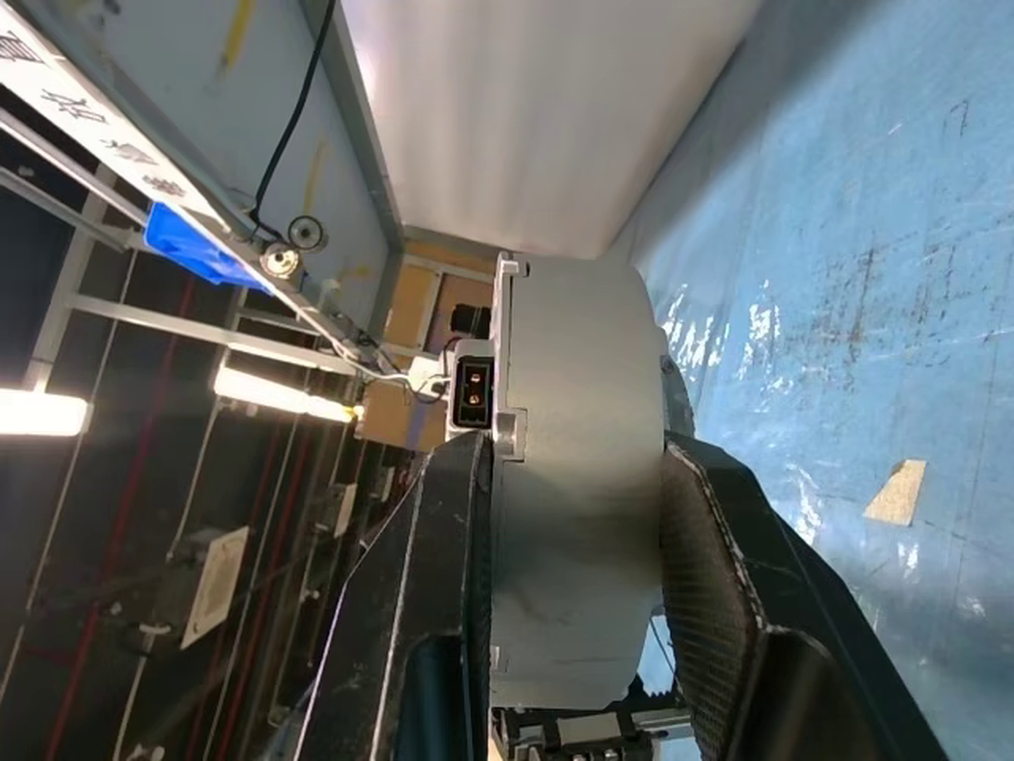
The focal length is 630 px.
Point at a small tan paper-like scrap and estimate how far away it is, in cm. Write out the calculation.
Position in the image: (892, 506)
Endpoints: (886, 522), (903, 460)
Size in pixels = sqrt((903 - 886)^2 + (522 - 460)^2) = 64 px
Real size ≈ 2.5 cm
Distance from the camera = focal length * real size / size in pixels = 630 * 2.5 / 64 = 24.6 cm
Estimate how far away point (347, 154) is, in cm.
80.8
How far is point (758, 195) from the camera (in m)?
0.48
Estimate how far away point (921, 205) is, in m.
0.27
